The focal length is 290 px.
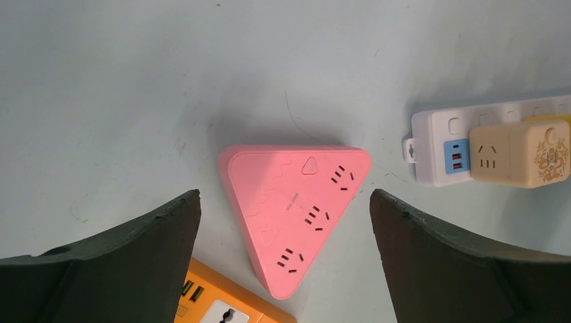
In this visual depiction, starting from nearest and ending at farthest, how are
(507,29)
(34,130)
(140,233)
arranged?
(140,233) → (34,130) → (507,29)

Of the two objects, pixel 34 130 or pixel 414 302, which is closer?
pixel 414 302

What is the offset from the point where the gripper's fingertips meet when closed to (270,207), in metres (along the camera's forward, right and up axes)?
(0.078, -0.012, -0.017)

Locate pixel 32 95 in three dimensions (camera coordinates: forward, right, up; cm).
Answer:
(21.3, -18.9, 4.9)

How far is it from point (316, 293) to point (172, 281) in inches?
8.15

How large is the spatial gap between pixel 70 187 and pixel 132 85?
0.092m

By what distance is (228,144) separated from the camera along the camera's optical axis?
0.842 ft

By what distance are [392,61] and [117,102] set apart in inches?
10.44

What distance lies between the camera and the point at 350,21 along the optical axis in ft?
0.948

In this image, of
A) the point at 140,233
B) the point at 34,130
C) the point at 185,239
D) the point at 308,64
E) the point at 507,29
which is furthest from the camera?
the point at 507,29

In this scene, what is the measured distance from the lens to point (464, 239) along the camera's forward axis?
0.269 feet

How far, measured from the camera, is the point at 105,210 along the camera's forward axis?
0.753 ft

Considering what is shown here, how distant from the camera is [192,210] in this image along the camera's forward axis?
136 mm

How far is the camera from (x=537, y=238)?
0.382 metres

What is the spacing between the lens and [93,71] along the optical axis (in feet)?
0.734

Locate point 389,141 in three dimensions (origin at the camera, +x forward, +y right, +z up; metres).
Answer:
(0.307, 0.108, 0.021)

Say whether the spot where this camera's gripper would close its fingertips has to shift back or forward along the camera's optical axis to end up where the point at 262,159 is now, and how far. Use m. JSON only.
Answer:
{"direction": "forward", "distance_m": 0.069}

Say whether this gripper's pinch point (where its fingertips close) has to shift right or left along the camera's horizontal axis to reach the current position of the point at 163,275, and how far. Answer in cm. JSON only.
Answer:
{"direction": "left", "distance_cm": 4.3}

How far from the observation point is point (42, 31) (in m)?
0.213

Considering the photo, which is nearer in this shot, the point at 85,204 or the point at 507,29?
the point at 85,204

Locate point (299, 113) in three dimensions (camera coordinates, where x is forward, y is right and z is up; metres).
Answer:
(0.276, 0.011, 0.046)

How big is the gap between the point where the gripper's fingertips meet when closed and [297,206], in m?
0.091

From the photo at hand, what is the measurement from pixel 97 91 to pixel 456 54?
36.6 centimetres

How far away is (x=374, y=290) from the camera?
307mm

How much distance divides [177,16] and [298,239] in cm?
21.3

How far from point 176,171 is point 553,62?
486 mm

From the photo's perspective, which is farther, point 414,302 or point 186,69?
point 186,69
